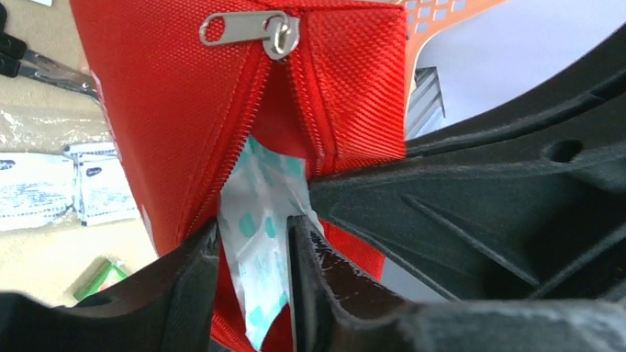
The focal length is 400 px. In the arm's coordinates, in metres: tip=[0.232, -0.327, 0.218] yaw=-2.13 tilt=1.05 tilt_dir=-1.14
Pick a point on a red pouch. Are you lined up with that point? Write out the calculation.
Red pouch: at (193, 96)
Going straight down, the gripper lands at: (260, 223)
Error right in the picture ≈ -0.036 m
Error up in the picture ≈ 0.044 m
Picture right, in the arm's axes = (cos(yaw), sin(yaw)) = (cos(-2.13), sin(-2.13)) = (-0.531, -0.848)
Picture up, in the arm's axes = (-sin(yaw), cos(yaw)) = (0.848, -0.531)
Move = error right * picture right + error up * picture up = -0.036 * (-0.531, -0.848) + 0.044 * (0.848, -0.531) = (0.056, 0.007) m
Goal = tip + move = (0.232, -0.327) + (0.056, 0.007) = (0.288, -0.320) m
Length of the move = sqrt(0.056^2 + 0.007^2) = 0.056 m
Lined up (within 0.02 m)? 0.056 >= 0.02, so no
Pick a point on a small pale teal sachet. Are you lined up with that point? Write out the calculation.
Small pale teal sachet: at (265, 187)
Going straight down, the gripper lands at: (260, 223)
Error right in the picture ≈ -0.006 m
Error up in the picture ≈ 0.015 m
Picture right, in the arm's axes = (cos(yaw), sin(yaw)) = (cos(-2.13), sin(-2.13)) = (-0.531, -0.848)
Picture up, in the arm's axes = (-sin(yaw), cos(yaw)) = (0.848, -0.531)
Move = error right * picture right + error up * picture up = -0.006 * (-0.531, -0.848) + 0.015 * (0.848, -0.531) = (0.016, -0.003) m
Goal = tip + move = (0.232, -0.327) + (0.016, -0.003) = (0.248, -0.330) m
Length of the move = sqrt(0.016^2 + (-0.003)^2) = 0.016 m
Lined up (within 0.02 m)? 0.016 < 0.02, so yes
